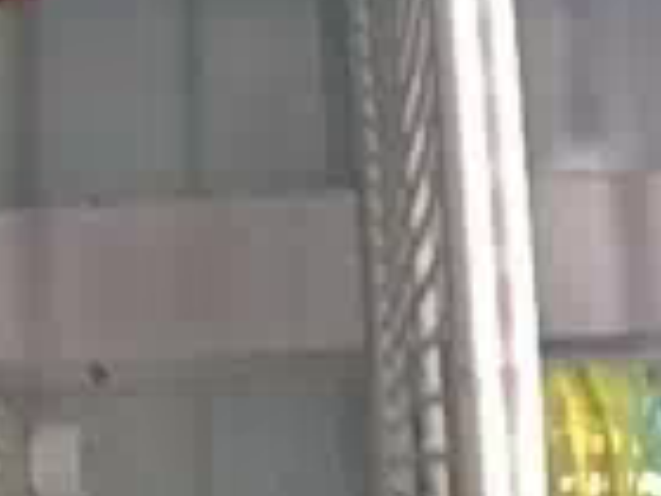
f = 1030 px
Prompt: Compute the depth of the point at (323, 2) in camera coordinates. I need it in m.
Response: approximately 0.588 m

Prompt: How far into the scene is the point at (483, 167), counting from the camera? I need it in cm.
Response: approximately 19.8 cm

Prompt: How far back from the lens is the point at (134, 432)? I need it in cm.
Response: approximately 53.9 cm

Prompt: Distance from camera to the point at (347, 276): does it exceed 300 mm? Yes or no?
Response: yes

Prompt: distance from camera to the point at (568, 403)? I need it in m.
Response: approximately 0.234 m

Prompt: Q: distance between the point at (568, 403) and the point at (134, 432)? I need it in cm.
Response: approximately 35.0 cm

